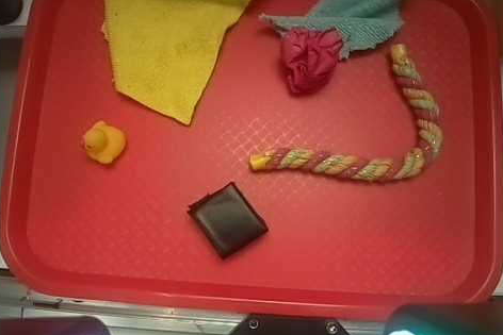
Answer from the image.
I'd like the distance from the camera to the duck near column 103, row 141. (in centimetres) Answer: 27.7
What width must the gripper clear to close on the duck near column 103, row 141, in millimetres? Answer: 32
